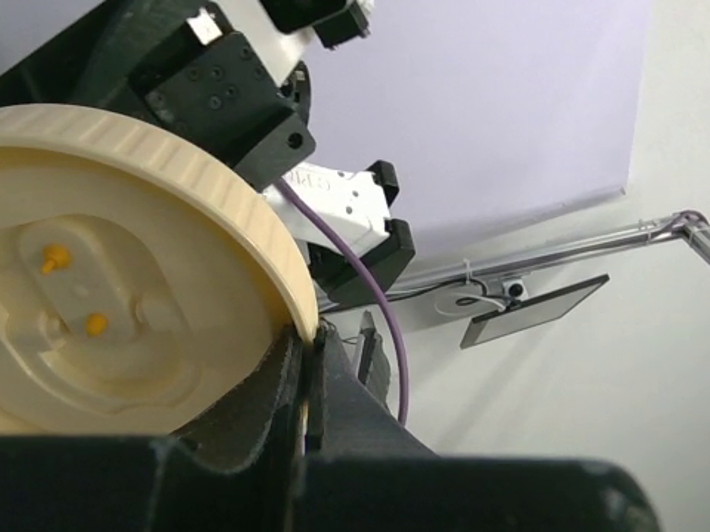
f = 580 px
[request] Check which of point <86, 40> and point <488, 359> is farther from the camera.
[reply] Point <488, 359>
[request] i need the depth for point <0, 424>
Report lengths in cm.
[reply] 16.4 cm
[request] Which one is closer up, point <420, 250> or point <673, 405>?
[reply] Point <420, 250>
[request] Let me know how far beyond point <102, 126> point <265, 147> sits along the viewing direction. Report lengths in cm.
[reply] 13.1 cm
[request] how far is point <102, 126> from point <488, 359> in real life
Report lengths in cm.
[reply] 122.4 cm
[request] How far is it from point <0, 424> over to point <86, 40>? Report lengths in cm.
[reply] 13.9 cm
